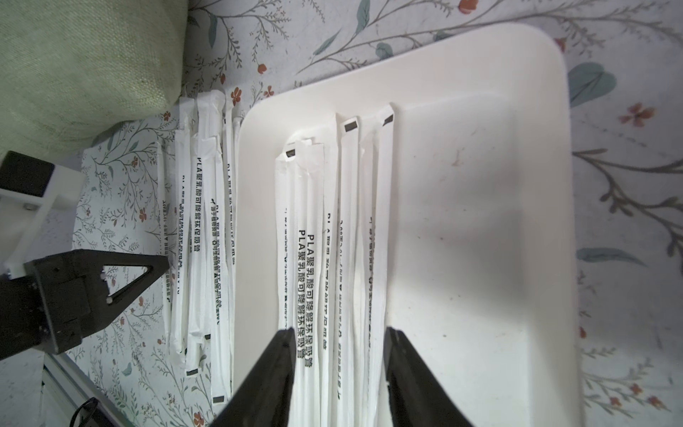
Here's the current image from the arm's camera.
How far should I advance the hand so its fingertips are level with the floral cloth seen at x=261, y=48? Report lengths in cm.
21.0cm

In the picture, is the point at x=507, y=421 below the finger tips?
Yes

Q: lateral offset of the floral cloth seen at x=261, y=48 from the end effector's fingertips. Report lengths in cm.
Left: 7.7cm

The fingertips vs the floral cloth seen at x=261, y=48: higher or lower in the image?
Lower

